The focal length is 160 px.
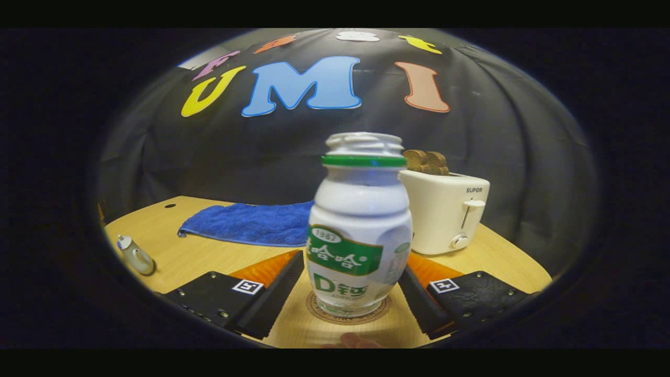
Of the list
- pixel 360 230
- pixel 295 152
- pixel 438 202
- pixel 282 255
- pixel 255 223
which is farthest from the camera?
pixel 295 152

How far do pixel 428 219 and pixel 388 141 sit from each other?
19.8cm

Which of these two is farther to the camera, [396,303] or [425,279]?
[396,303]

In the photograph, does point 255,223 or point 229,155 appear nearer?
point 255,223

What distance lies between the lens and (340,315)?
106 millimetres

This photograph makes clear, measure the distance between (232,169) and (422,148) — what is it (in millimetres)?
606

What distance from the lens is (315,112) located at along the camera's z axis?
36.0 cm

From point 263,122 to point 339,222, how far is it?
1.504ft

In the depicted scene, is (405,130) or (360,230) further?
(405,130)

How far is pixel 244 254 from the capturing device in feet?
0.725

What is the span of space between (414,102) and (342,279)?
20.04 inches

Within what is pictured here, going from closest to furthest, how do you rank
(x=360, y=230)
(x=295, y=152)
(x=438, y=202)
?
(x=360, y=230) → (x=438, y=202) → (x=295, y=152)

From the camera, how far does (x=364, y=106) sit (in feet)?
1.139

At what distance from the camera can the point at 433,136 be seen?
1.189 feet

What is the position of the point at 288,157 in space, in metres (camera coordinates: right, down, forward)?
(-0.131, -0.138, 0.415)

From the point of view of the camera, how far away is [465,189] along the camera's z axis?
18.0 cm

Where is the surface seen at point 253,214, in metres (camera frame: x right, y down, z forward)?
(-0.189, 0.036, 0.328)

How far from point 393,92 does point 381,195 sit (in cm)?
45.5

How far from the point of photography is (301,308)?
0.431 ft

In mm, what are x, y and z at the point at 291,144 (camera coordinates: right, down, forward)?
(-120, -176, 400)

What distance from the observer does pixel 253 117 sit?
364 mm

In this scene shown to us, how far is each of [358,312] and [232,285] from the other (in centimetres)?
10.5

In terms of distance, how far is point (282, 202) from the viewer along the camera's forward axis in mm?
469
